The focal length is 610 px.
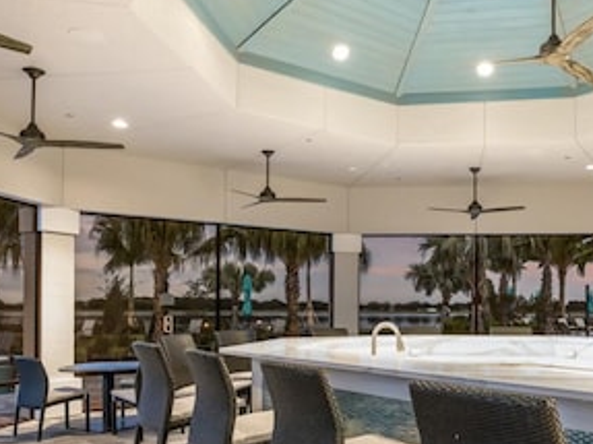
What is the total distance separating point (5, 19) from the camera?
447cm

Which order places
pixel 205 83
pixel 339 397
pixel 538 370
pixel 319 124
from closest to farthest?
pixel 538 370
pixel 339 397
pixel 205 83
pixel 319 124

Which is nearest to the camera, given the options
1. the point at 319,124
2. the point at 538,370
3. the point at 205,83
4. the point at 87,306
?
the point at 538,370

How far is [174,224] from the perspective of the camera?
8486 millimetres

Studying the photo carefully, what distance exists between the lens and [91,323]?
798 centimetres

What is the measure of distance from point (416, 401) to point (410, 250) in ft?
25.7

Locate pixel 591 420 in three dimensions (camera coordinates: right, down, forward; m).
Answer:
(0.98, 0.66, 1.85)

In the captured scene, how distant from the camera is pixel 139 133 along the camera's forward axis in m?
7.04

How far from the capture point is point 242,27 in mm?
5728

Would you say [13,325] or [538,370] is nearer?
[538,370]

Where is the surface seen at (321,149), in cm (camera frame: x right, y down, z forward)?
(33, -81, 728)

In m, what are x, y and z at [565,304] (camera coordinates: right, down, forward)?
(4.19, 1.27, 8.97)

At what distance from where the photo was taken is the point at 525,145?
6.71 meters

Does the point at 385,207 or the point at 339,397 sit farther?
the point at 385,207

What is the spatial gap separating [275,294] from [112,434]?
3.47 metres

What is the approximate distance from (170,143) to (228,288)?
2.31m

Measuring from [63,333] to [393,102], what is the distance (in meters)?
4.66

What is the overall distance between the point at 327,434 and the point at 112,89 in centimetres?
441

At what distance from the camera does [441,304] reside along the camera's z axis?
30.4 feet

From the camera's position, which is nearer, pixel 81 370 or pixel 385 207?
pixel 81 370

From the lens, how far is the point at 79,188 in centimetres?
774

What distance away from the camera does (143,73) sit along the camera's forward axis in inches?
208

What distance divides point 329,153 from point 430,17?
2095mm
